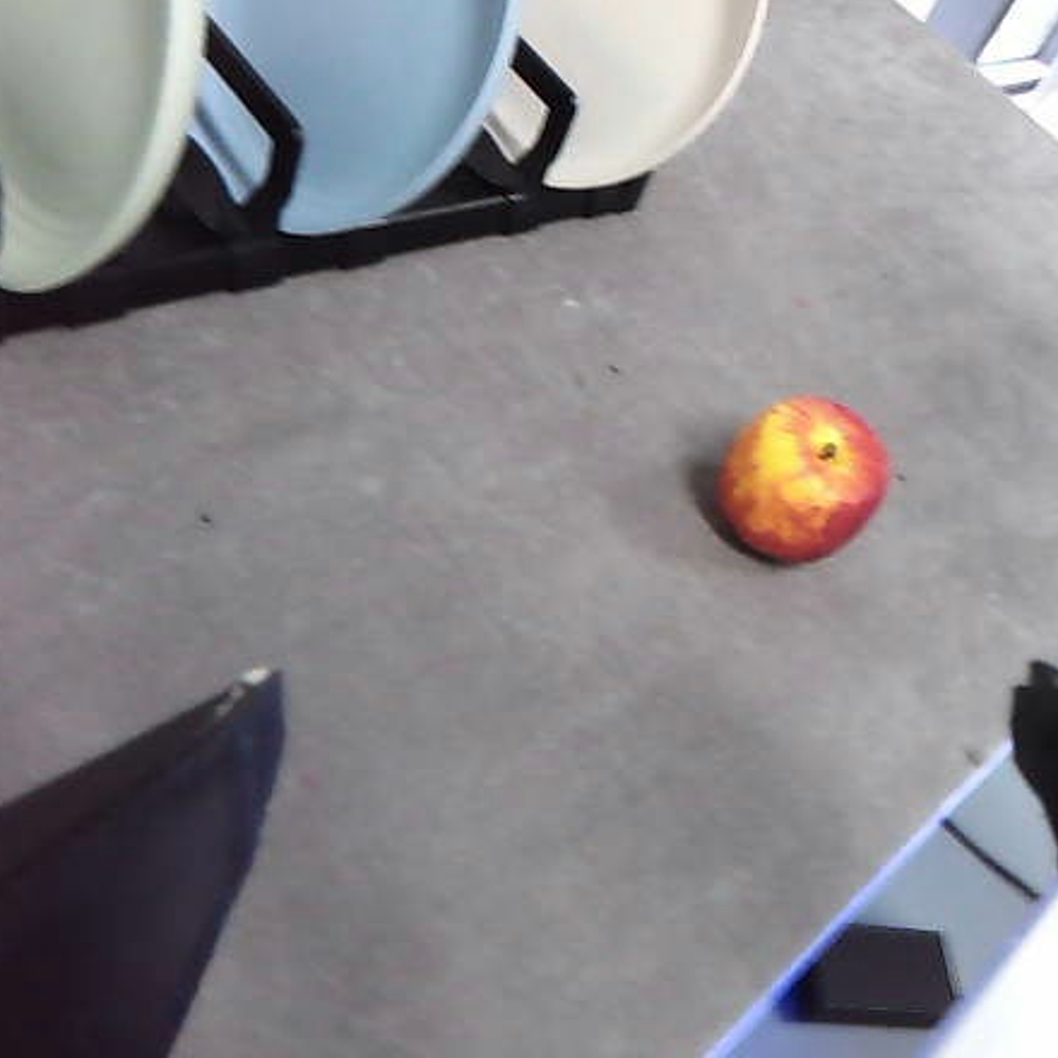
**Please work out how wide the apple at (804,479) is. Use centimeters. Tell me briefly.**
A gripper closing on the apple at (804,479) needs an opening of about 7.8 centimeters.

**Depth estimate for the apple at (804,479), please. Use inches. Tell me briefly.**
The z-distance from the camera to the apple at (804,479) is 18.3 inches.

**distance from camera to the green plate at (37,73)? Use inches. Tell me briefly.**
The green plate at (37,73) is at a depth of 16.5 inches.

